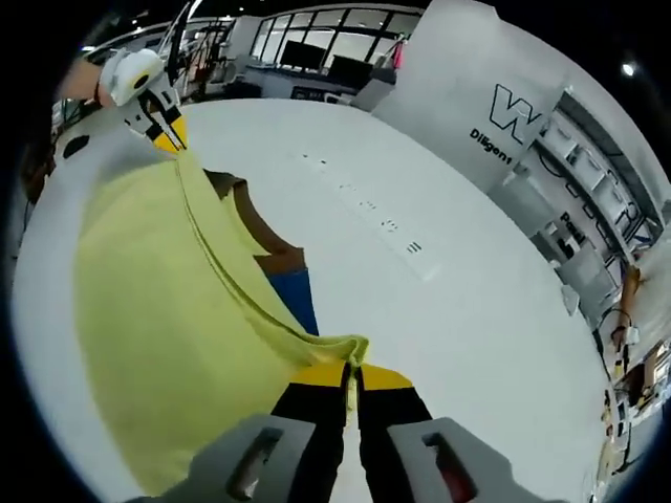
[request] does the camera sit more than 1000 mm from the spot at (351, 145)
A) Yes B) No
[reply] B) No
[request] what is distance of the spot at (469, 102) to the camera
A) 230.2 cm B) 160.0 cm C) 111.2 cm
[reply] B) 160.0 cm
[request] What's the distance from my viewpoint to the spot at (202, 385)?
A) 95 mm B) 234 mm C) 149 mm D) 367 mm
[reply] A) 95 mm
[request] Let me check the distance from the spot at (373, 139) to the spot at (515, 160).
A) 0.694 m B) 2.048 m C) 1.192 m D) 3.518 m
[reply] B) 2.048 m
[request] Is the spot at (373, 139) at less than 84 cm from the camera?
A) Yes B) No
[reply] A) Yes
